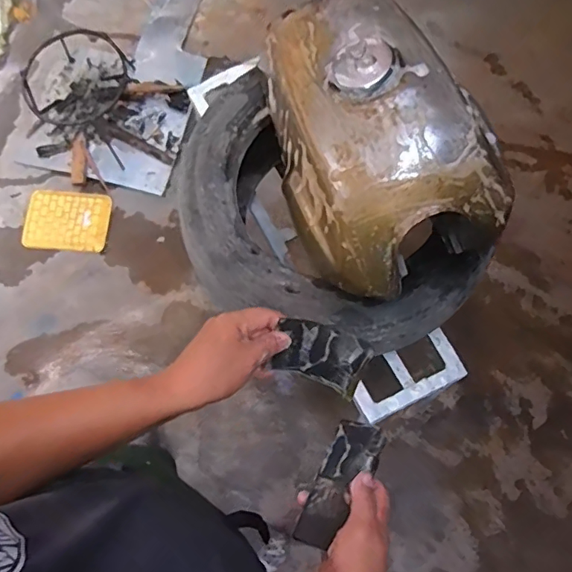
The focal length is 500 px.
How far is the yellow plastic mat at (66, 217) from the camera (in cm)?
165.1
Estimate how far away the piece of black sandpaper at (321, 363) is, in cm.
54.4
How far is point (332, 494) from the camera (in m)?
0.524
